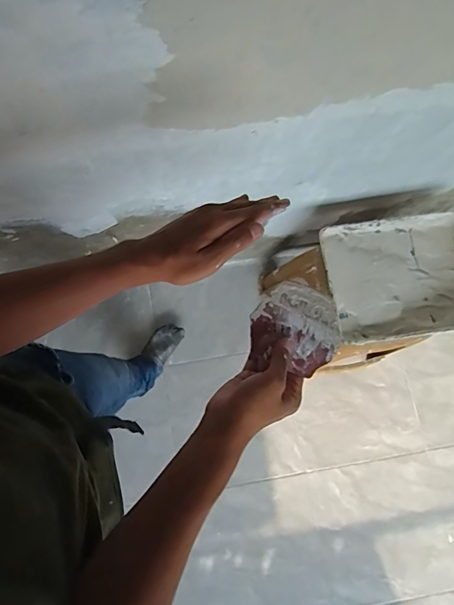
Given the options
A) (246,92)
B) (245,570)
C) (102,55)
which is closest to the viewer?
(102,55)

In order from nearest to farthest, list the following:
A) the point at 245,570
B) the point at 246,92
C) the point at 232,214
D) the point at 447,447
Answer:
the point at 232,214 < the point at 246,92 < the point at 245,570 < the point at 447,447

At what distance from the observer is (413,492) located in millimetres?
1403

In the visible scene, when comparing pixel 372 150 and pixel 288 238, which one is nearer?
pixel 372 150

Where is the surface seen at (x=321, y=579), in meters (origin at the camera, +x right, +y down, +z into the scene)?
(0.266, 0.810, 1.327)

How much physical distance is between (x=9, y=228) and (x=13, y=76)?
461mm

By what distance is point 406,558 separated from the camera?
4.530 ft

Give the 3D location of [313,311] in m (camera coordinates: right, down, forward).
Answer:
(0.095, 0.010, 0.511)

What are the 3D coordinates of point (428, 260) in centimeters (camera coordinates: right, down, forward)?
(46.7, -10.3, 108.1)

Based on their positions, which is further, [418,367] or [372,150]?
[418,367]

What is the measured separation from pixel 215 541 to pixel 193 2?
1.35 m

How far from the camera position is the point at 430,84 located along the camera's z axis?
678 mm

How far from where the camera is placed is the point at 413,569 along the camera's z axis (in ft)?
4.51

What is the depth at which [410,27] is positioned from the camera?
1.822ft

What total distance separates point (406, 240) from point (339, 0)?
2.264 feet

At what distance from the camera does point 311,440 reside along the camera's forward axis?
1.40m

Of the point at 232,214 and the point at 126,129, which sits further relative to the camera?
the point at 126,129

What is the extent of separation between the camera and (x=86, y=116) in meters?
0.57

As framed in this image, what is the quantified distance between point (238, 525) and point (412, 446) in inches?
23.39

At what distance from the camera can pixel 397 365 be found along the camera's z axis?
1.49 meters

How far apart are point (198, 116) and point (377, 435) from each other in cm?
117.2

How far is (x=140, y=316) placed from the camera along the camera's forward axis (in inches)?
55.55

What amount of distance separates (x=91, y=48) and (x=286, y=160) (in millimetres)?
440
